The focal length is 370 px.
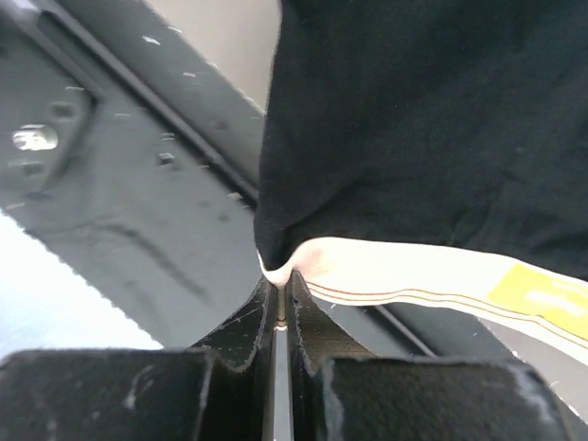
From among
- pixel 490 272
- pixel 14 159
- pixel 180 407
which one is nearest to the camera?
pixel 180 407

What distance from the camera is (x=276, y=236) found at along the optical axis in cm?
16.6

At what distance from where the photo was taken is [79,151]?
0.193 meters

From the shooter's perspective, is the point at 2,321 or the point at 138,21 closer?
the point at 138,21

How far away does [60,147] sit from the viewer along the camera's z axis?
18.8cm

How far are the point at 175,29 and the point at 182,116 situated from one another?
0.039 metres

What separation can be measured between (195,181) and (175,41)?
0.214ft

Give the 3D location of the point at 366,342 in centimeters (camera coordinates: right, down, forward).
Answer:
(4.1, 6.8, 20.6)

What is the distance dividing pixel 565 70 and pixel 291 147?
0.108 m

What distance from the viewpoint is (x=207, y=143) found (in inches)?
7.40

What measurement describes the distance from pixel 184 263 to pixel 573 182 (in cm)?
18.8

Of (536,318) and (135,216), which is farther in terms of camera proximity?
(135,216)

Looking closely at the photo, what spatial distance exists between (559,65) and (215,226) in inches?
6.45

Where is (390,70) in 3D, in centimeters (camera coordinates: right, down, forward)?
(3.8, -5.9, 14.6)

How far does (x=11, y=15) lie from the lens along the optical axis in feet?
0.561

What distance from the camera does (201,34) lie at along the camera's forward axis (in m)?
0.162

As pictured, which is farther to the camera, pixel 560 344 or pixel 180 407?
pixel 560 344

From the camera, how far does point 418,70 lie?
0.145m

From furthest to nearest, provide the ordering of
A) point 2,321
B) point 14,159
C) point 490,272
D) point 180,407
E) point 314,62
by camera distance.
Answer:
point 2,321, point 14,159, point 490,272, point 314,62, point 180,407

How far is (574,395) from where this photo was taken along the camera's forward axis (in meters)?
0.195

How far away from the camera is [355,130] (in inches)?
6.19

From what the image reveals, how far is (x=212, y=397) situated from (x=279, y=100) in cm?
14.3

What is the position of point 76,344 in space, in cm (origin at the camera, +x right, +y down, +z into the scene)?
(-14.9, 8.5, 25.0)
